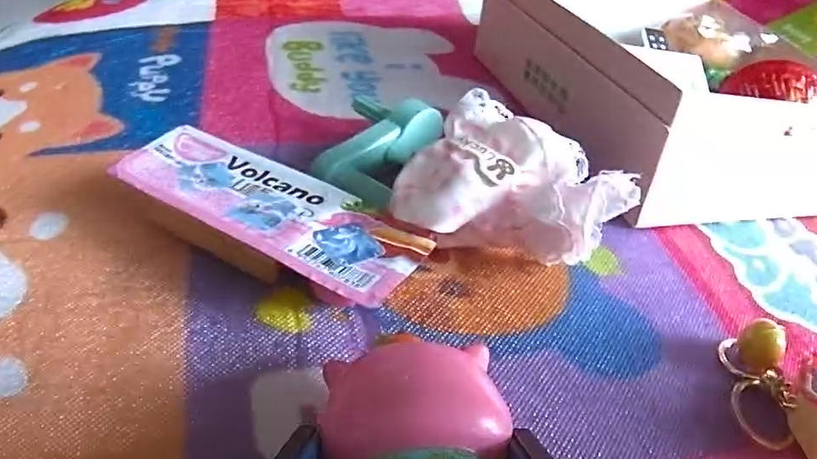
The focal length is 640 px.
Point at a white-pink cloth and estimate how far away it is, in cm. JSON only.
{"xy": [495, 180], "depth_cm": 20.7}
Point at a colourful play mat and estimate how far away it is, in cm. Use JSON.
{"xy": [25, 241], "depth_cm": 21.6}
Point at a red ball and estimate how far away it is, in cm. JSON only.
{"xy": [784, 86], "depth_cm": 28.3}
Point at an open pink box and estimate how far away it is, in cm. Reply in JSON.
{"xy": [693, 127], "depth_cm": 24.5}
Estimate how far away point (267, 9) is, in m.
0.43
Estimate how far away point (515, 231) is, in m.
0.22
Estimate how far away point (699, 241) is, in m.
0.28
